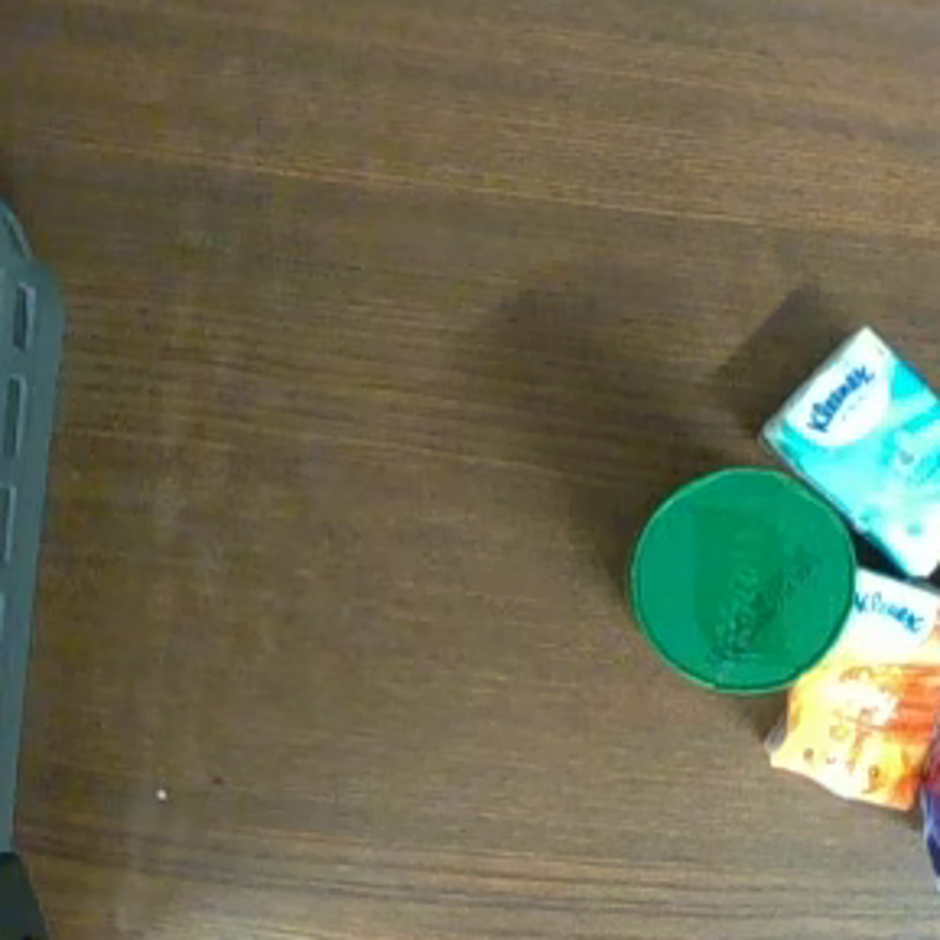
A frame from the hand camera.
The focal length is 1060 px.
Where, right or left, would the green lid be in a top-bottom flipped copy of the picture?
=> right
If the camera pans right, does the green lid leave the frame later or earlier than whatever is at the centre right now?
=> later
